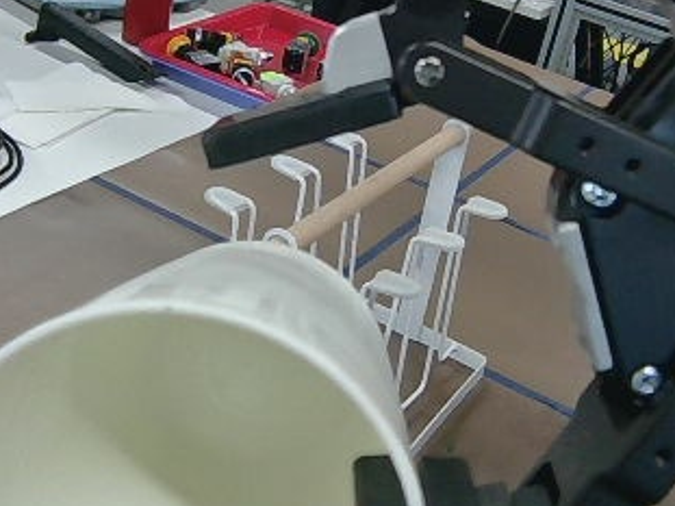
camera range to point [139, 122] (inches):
45.7
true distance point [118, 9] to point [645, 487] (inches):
51.7
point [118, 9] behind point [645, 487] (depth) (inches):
47.2
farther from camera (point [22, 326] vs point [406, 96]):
point [22, 326]
